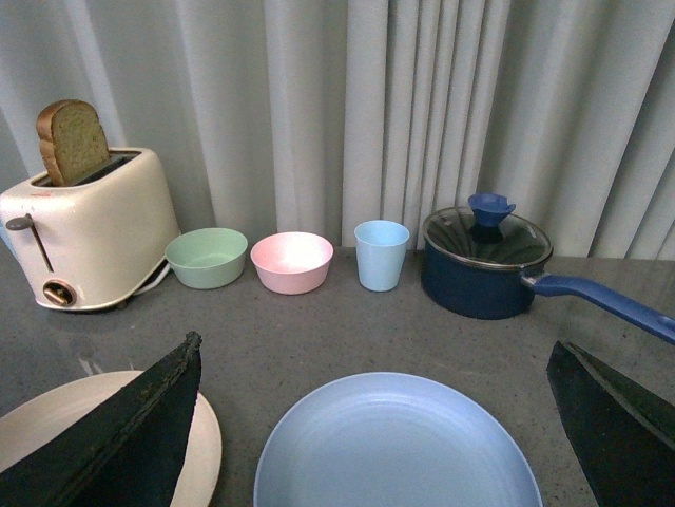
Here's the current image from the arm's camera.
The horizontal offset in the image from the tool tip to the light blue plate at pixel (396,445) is 4 cm right.
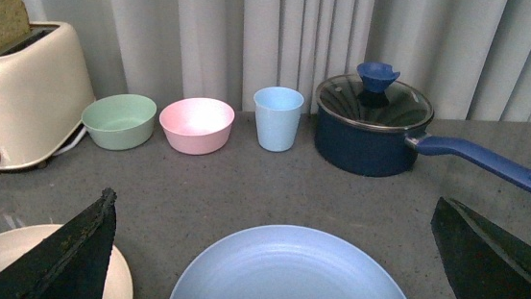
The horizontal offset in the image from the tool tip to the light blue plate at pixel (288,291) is 4 cm right.
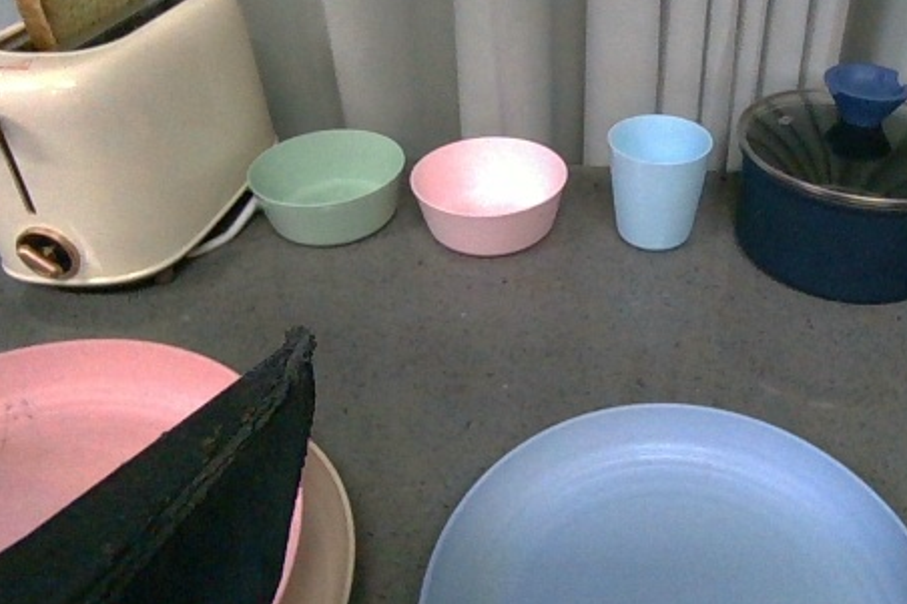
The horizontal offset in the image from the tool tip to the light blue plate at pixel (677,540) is 4 cm right.
